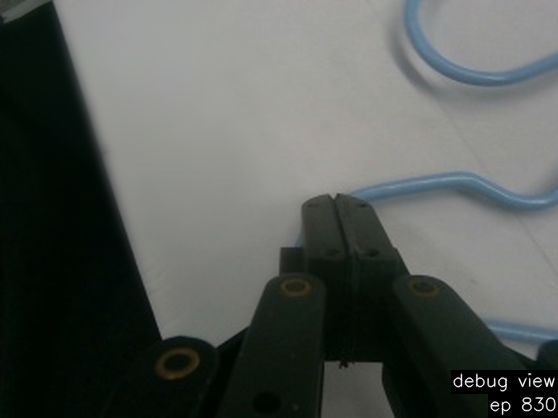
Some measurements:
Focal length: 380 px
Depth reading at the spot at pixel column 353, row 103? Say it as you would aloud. twelve centimetres
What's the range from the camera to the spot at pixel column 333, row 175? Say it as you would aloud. twelve centimetres
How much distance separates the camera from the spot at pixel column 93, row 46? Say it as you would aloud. fifteen centimetres
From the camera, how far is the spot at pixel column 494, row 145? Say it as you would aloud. eleven centimetres
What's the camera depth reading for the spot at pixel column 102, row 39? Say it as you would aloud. fifteen centimetres
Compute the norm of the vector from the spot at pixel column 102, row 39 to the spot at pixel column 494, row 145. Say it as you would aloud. fifteen centimetres
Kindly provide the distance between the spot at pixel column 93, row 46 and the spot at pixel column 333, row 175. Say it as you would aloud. eleven centimetres
